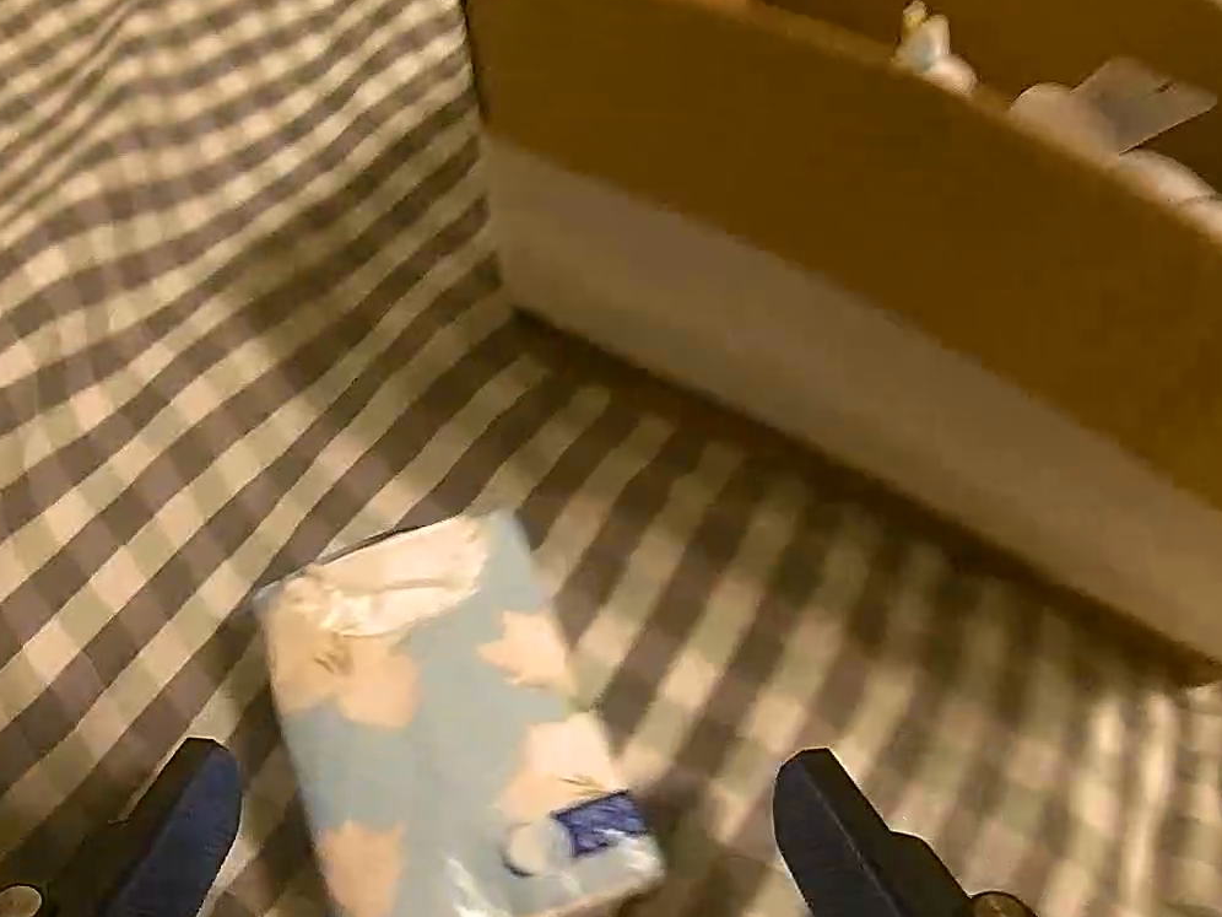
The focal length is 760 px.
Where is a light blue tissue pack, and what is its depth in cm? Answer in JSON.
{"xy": [472, 814], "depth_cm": 11.1}
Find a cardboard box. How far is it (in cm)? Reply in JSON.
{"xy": [833, 243], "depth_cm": 10.6}
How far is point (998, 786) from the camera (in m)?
0.119
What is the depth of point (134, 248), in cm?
16.9
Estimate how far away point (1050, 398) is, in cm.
10.0
